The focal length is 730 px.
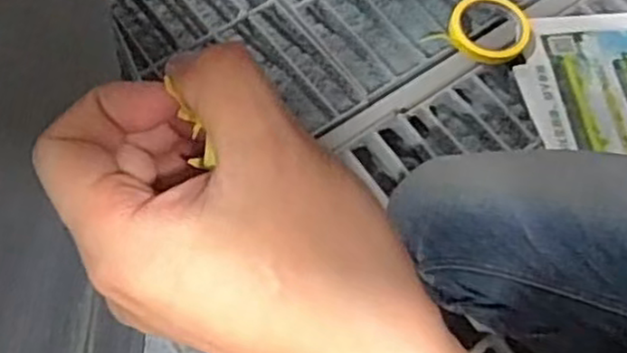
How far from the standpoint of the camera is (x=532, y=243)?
63.1cm

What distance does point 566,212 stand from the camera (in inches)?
24.68

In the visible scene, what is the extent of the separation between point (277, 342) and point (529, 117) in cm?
77.9

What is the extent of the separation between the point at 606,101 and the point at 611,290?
1.203 feet

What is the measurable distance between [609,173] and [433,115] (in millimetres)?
273

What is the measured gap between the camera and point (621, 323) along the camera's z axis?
60.2cm

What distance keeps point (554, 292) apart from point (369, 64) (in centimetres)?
38.4

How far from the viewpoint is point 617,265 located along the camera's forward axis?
1.963 feet

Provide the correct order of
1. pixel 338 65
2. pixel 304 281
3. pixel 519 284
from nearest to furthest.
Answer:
1. pixel 304 281
2. pixel 519 284
3. pixel 338 65

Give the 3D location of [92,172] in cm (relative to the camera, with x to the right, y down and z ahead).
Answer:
(-6.0, -0.1, 19.4)

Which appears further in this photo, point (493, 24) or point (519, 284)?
point (493, 24)

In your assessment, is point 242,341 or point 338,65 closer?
point 242,341

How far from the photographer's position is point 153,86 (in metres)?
0.205

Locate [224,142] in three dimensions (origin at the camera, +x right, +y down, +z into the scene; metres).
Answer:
(-0.023, -0.009, 0.188)

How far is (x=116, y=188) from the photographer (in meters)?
0.191

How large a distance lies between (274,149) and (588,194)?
50.3 centimetres

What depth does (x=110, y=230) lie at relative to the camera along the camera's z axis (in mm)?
183

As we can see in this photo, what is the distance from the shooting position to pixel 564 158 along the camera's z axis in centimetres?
66.0

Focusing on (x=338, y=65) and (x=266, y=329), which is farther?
(x=338, y=65)

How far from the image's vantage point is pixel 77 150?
19.8 centimetres

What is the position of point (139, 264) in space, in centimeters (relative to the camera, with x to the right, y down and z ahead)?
(-4.4, 2.2, 18.2)

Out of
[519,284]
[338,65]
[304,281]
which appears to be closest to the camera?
[304,281]

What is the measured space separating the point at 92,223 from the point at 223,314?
4.1 cm
